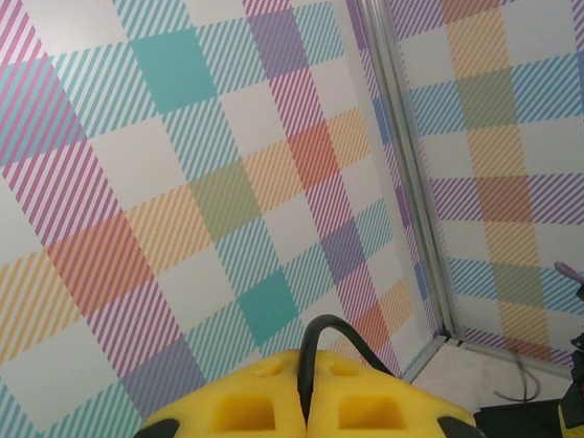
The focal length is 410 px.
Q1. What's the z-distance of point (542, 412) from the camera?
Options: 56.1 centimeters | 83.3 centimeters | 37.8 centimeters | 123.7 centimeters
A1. 56.1 centimeters

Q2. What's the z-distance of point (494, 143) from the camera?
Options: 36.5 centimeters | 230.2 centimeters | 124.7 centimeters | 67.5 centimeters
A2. 67.5 centimeters

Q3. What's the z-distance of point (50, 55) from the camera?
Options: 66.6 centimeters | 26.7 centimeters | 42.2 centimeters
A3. 42.2 centimeters

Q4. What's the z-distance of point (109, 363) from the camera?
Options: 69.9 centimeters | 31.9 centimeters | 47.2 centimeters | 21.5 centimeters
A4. 47.2 centimeters

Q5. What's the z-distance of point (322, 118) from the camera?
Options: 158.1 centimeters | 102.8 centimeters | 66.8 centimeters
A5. 66.8 centimeters

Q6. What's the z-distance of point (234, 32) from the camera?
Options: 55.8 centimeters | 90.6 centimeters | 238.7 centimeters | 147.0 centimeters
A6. 55.8 centimeters

